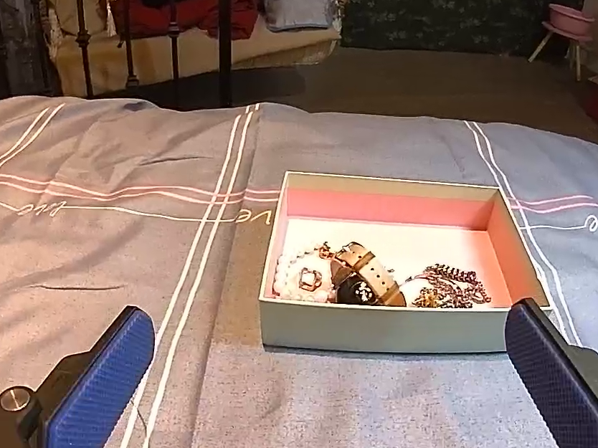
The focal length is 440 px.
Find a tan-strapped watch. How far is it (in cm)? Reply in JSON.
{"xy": [356, 259], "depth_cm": 28.5}
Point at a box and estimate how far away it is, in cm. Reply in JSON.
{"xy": [416, 226], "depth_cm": 41.0}
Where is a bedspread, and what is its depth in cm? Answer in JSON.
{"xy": [29, 216], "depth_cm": 37.9}
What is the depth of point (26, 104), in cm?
55.4
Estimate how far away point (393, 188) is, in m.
0.392
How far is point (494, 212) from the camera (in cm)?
39.7
